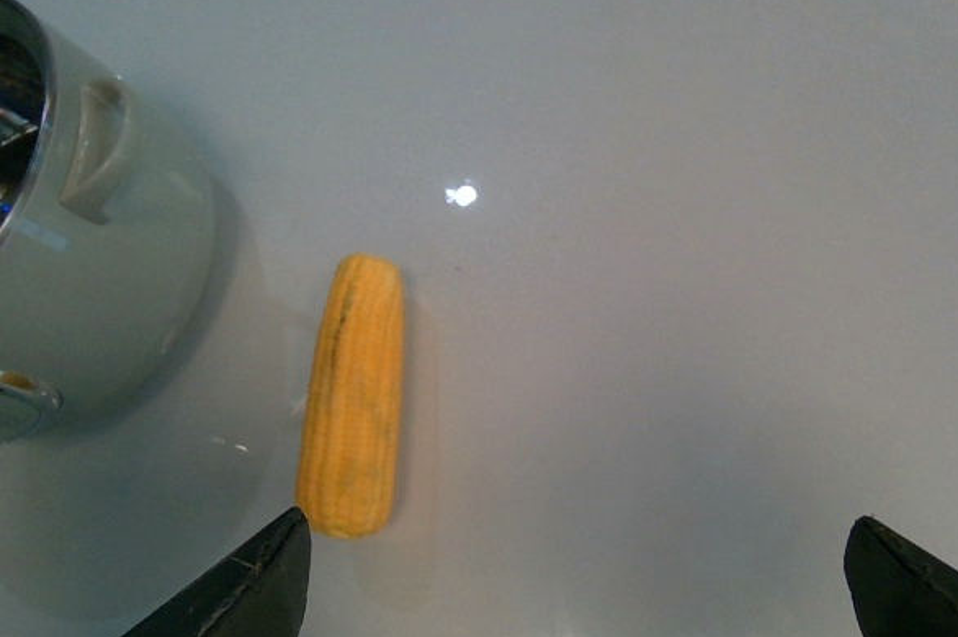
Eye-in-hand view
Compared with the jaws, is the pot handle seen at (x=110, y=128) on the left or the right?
Should be left.
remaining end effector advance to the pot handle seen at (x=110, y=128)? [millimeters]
273 mm more.
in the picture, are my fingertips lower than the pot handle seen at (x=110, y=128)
Yes.
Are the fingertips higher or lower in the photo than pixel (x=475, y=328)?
The fingertips are lower in the photo.
